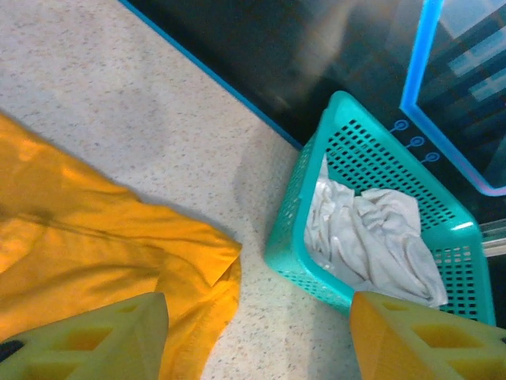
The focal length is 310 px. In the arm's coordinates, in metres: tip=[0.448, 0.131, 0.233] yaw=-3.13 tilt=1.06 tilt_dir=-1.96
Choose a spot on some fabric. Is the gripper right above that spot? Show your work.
Fabric: pixel (83, 247)
Where the gripper would land: (108, 335)
Gap right in the picture ≈ -0.034 m
Gap up in the picture ≈ 0.066 m
Picture right, in the arm's axes = (cos(yaw), sin(yaw)) = (cos(-3.13), sin(-3.13)) = (-1.000, -0.012)
Picture up, in the arm's axes = (-sin(yaw), cos(yaw)) = (0.012, -1.000)
Move = gap right × picture right + gap up × picture up = -0.034 × (-1.000, -0.012) + 0.066 × (0.012, -1.000) = (0.035, -0.066) m
Target = tip + move = (0.448, 0.131) + (0.035, -0.066) = (0.483, 0.065) m
Length of the move = √(0.035² + (-0.066)²) = 0.075 m
Lined up (within 0.02 m)? 0.075 ≥ 0.02, so no
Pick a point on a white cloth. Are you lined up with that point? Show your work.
White cloth: pixel (362, 237)
Where the gripper would land: (108, 335)
Gap right in the picture ≈ 0.308 m
Gap up in the picture ≈ 0.133 m
Picture right, in the arm's axes = (cos(yaw), sin(yaw)) = (cos(-3.13), sin(-3.13)) = (-1.000, -0.012)
Picture up, in the arm's axes = (-sin(yaw), cos(yaw)) = (0.012, -1.000)
Move = gap right × picture right + gap up × picture up = 0.308 × (-1.000, -0.012) + 0.133 × (0.012, -1.000) = (-0.306, -0.137) m
Target = tip + move = (0.448, 0.131) + (-0.306, -0.137) = (0.142, -0.006) m
Length of the move = √((-0.306)² + (-0.137)²) = 0.335 m
Lined up (within 0.02 m)? 0.335 ≥ 0.02, so no
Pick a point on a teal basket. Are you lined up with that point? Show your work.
Teal basket: pixel (366, 158)
Where the gripper would land: (108, 335)
Gap right in the picture ≈ 0.303 m
Gap up in the picture ≈ 0.248 m
Picture right, in the arm's axes = (cos(yaw), sin(yaw)) = (cos(-3.13), sin(-3.13)) = (-1.000, -0.012)
Picture up, in the arm's axes = (-sin(yaw), cos(yaw)) = (0.012, -1.000)
Move = gap right × picture right + gap up × picture up = 0.303 × (-1.000, -0.012) + 0.248 × (0.012, -1.000) = (-0.300, -0.252) m
Target = tip + move = (0.448, 0.131) + (-0.300, -0.252) = (0.148, -0.121) m
Length of the move = √((-0.300)² + (-0.252)²) = 0.392 m
Lined up (within 0.02 m)? 0.392 ≥ 0.02, so no
